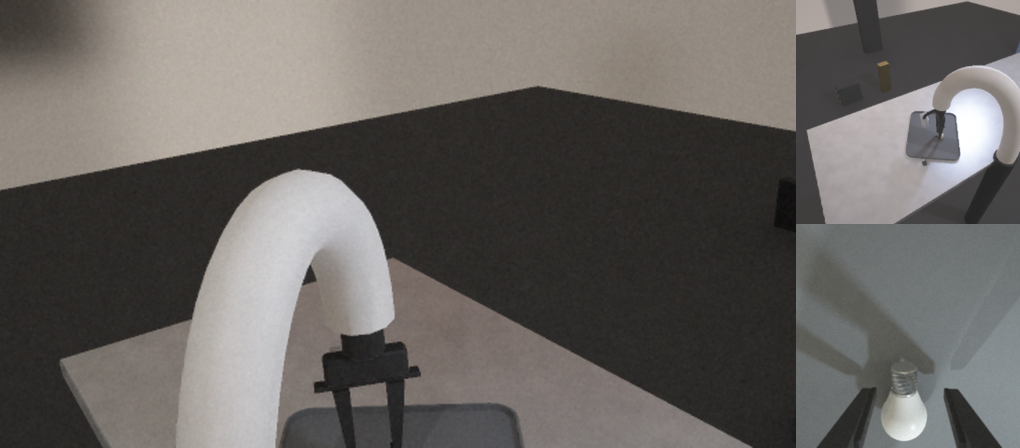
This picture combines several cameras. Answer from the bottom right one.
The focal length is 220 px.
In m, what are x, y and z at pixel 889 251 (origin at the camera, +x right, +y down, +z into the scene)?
(-0.009, -0.042, 0.109)

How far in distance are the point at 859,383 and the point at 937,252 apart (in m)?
0.085

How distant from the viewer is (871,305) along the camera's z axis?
0.117 meters

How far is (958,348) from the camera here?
4.90 inches

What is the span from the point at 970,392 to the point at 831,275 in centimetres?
10.3

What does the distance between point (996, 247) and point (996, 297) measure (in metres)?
0.024

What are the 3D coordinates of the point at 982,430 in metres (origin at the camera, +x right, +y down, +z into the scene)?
(0.028, 0.035, 0.082)

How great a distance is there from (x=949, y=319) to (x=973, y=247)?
3.8 centimetres

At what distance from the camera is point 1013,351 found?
0.125 meters

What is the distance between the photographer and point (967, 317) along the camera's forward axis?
0.119 meters

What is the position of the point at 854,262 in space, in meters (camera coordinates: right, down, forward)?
(-0.027, -0.037, 0.110)

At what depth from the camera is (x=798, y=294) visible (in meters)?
0.114

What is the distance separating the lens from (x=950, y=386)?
0.432 ft

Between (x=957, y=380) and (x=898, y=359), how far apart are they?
3.8 centimetres

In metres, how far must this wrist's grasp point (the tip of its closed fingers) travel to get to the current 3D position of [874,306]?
0.050

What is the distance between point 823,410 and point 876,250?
3.91 inches

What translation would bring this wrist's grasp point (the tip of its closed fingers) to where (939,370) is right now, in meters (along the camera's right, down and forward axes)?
(0.017, -0.011, 0.009)

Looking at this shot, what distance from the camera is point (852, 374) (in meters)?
0.128

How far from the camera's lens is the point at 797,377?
12.8cm

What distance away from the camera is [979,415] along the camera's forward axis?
138mm
